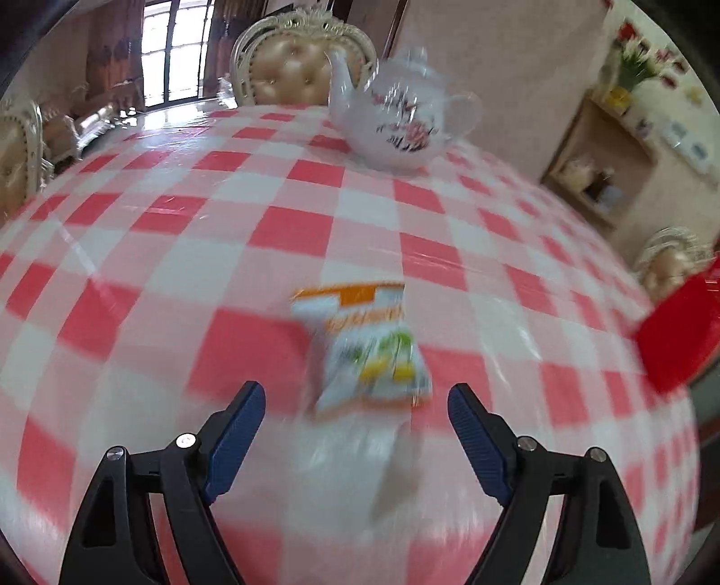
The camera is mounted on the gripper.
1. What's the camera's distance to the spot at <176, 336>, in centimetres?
12.5
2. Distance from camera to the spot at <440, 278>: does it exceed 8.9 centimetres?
Yep.
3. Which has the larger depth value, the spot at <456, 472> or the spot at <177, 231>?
spot at <177, 231>
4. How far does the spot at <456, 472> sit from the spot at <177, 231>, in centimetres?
23.6
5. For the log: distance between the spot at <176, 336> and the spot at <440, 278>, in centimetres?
18.1
